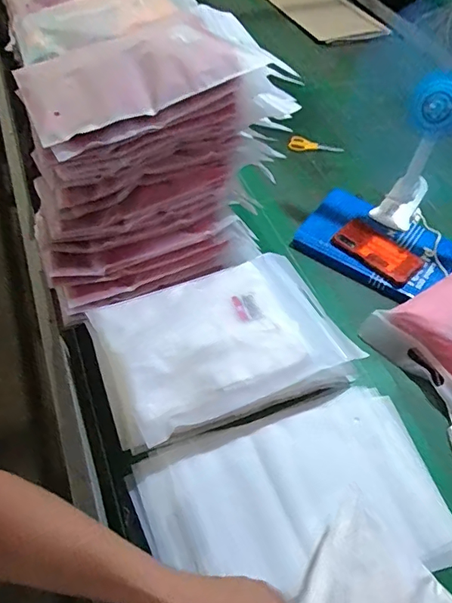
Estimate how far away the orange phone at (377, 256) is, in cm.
86.0
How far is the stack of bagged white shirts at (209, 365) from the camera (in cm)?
72.1
